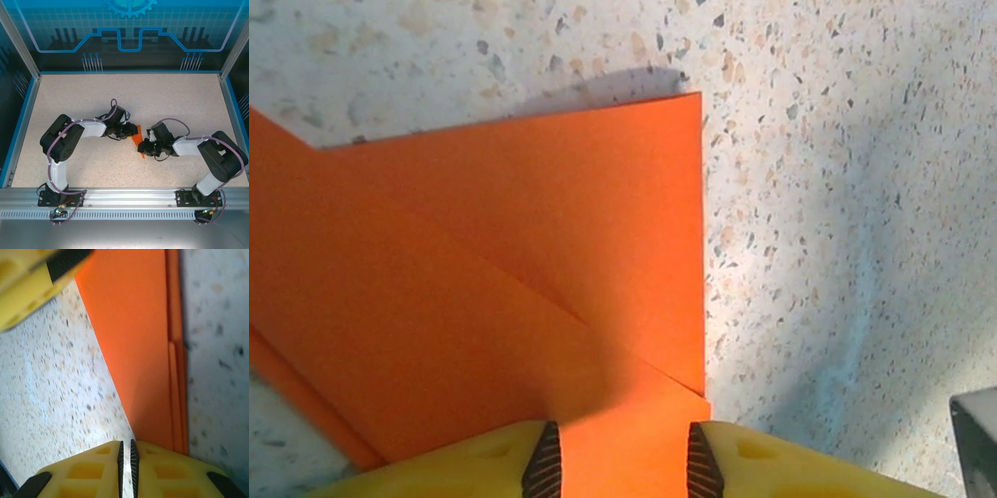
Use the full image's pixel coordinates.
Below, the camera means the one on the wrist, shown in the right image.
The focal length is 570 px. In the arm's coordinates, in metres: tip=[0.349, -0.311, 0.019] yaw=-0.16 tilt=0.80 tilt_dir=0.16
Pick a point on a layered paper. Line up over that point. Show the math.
Layered paper: pixel (512, 253)
Spot straight below the gripper: (589, 425)
Error right in the picture ≈ -0.013 m
Error up in the picture ≈ 0.033 m
Picture right, in the arm's axes = (cos(yaw), sin(yaw)) = (cos(-0.16), sin(-0.16)) = (0.987, -0.159)
Picture up, in the arm's axes = (-sin(yaw), cos(yaw)) = (0.159, 0.987)
Move = error right × picture right + error up × picture up = -0.013 × (0.987, -0.159) + 0.033 × (0.159, 0.987) = (-0.008, 0.035) m
Goal = tip + move = (0.349, -0.311) + (-0.008, 0.035) = (0.341, -0.276) m
Distance to move = √((-0.008)² + 0.035²) = 0.036 m
Lined up before the move (within 0.02 m)? 0.036 ≥ 0.02, so no
